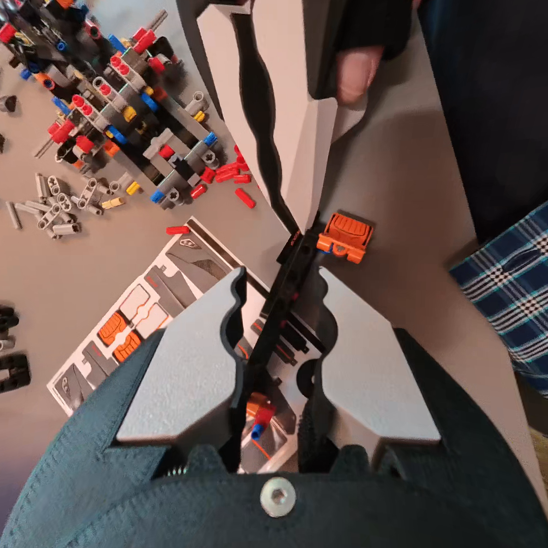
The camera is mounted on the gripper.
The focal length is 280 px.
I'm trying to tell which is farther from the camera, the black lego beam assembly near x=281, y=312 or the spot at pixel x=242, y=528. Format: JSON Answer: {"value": "black lego beam assembly near x=281, y=312"}
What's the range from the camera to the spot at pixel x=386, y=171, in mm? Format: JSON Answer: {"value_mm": 172}
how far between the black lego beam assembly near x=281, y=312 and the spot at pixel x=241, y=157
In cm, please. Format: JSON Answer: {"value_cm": 10.4}
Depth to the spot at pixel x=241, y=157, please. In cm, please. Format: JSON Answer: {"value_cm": 18.9}
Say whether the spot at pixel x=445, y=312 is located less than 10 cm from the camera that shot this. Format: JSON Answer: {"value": false}
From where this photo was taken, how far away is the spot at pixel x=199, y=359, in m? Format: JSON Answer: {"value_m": 0.080}
